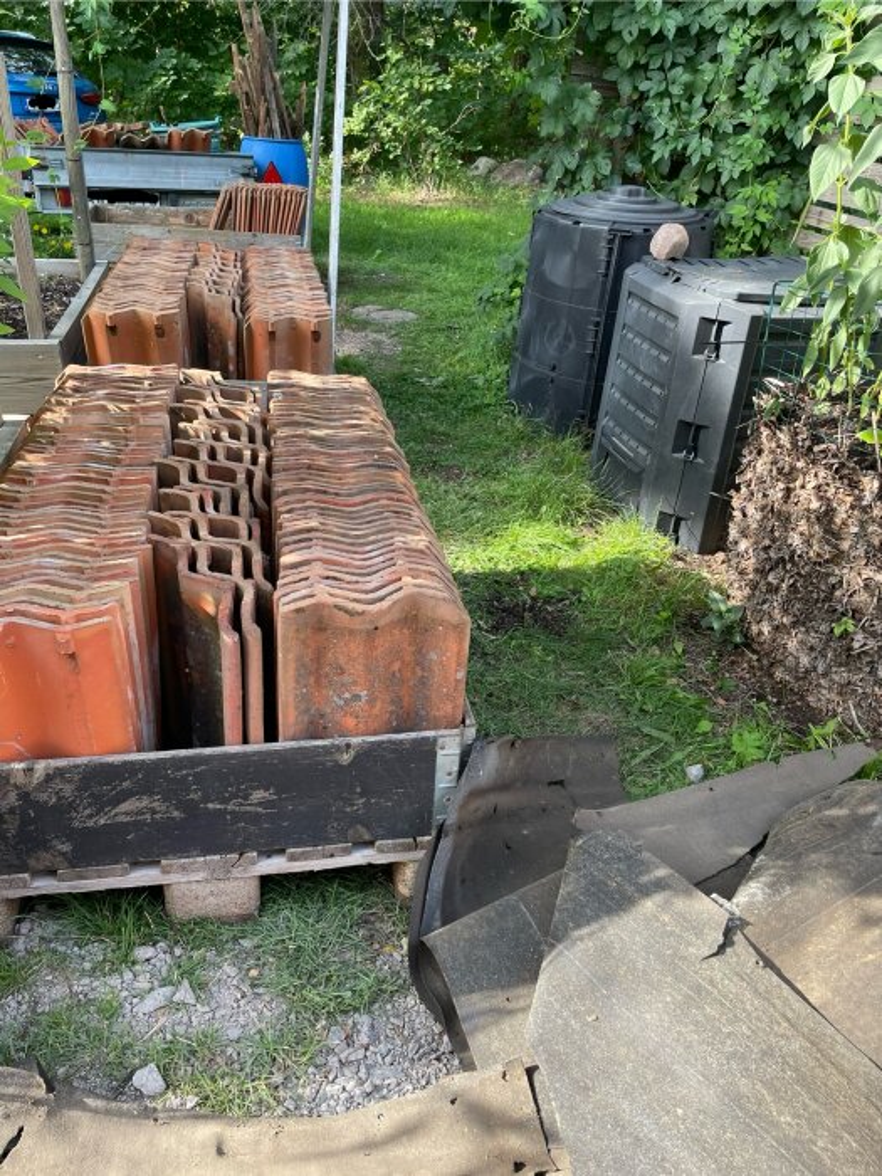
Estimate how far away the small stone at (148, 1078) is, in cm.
239.6
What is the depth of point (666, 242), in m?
5.547
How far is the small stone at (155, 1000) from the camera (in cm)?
260.5
